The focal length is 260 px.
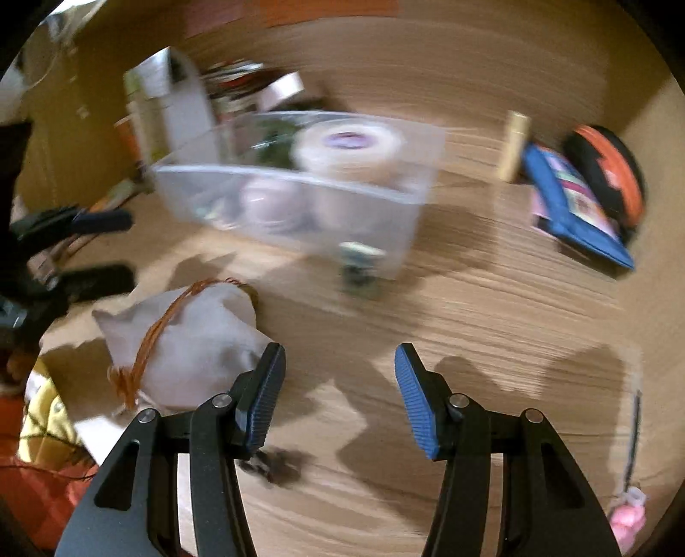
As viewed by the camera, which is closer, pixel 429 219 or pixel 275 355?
pixel 275 355

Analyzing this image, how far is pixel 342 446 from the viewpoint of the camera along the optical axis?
11.9cm

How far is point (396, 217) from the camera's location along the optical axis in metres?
0.141

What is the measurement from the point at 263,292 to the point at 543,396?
0.209 meters

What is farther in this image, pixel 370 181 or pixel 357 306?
pixel 357 306

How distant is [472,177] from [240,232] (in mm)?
285

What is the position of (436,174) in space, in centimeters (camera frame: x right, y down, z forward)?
(12.3, -13.7, 29.3)

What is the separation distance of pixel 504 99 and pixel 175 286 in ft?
1.433

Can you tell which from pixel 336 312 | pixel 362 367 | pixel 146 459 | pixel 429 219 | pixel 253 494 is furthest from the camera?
pixel 429 219

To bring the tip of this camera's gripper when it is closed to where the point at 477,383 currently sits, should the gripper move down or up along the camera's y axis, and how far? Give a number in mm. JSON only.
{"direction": "down", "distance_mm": 23}

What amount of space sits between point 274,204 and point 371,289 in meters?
0.090

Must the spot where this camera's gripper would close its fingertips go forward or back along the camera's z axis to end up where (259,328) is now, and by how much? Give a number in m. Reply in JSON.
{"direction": "forward", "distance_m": 0.038}

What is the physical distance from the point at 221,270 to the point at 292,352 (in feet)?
0.325

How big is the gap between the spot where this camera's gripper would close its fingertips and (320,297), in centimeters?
6.0

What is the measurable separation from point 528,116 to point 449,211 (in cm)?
21.2

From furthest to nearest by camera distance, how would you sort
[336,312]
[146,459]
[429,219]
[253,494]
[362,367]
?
1. [429,219]
2. [336,312]
3. [362,367]
4. [253,494]
5. [146,459]

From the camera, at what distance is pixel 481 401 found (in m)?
0.126

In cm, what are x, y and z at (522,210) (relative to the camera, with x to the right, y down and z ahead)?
(21.5, -8.6, 24.5)

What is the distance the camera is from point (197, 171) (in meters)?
0.180

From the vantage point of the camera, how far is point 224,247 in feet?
0.727

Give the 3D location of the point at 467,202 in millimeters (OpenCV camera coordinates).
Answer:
(140, -90, 254)

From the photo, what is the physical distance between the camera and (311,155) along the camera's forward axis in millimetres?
140

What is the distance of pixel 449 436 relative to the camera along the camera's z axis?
0.205ft

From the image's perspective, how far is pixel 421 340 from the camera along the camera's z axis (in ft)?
0.512

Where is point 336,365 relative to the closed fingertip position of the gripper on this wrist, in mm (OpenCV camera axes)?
(-2, 11, 20)

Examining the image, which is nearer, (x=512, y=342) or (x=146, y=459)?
(x=146, y=459)

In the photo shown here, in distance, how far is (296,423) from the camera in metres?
0.128
